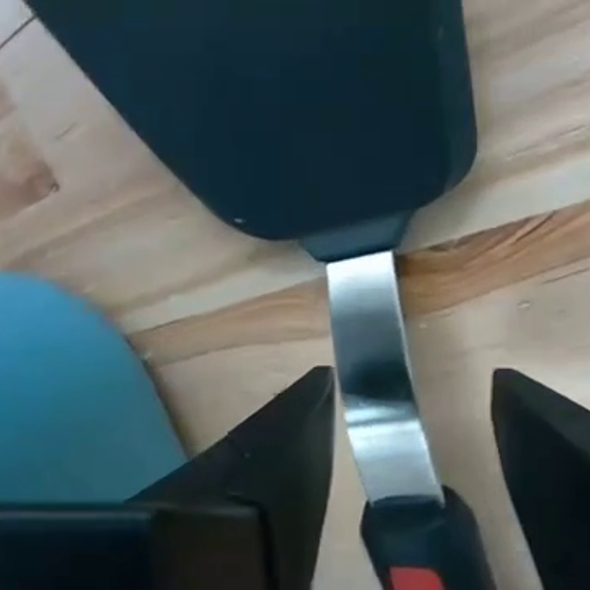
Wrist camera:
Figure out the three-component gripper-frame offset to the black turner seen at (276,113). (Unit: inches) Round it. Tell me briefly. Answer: Shift 1 inch to the left, 2 inches up and 0 inches forward.
